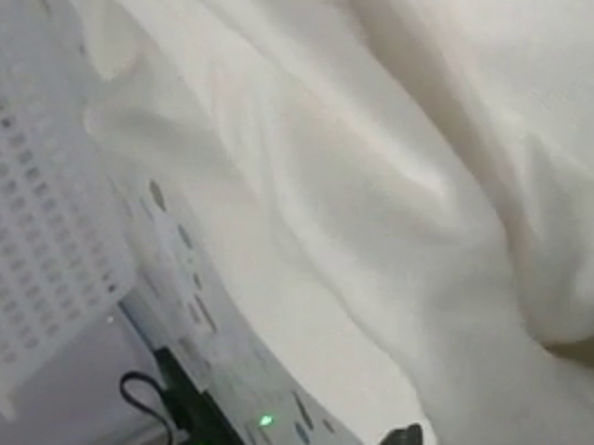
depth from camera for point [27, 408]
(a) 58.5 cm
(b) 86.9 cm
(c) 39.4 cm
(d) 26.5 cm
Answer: b
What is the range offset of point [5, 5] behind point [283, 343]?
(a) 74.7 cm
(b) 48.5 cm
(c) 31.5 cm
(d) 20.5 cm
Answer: d
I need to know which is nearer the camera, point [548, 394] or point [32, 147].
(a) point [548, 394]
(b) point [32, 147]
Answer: a
